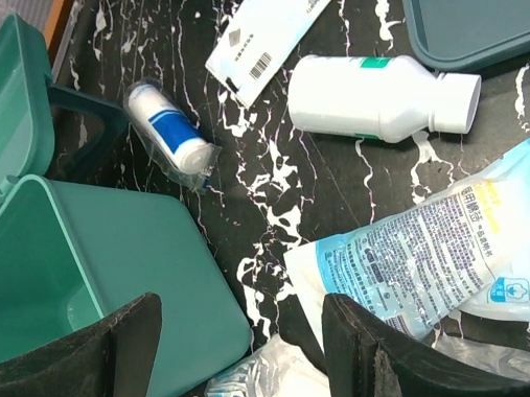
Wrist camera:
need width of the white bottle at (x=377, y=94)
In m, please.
The real width of the white bottle at (x=377, y=94) is roughly 0.043 metres.
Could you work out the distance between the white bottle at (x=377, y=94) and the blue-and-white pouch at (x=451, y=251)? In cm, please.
Taking depth into account, the white bottle at (x=377, y=94) and the blue-and-white pouch at (x=451, y=251) are 9.0 centimetres apart.
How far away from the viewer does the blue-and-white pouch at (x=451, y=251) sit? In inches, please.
The z-distance from the camera to the blue-and-white pouch at (x=451, y=251) is 8.4 inches.
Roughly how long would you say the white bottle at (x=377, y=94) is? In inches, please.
The longest side of the white bottle at (x=377, y=94) is approximately 4.0 inches.
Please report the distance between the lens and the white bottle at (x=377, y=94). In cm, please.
Measured from the camera, the white bottle at (x=377, y=94) is 21.4 centimetres away.
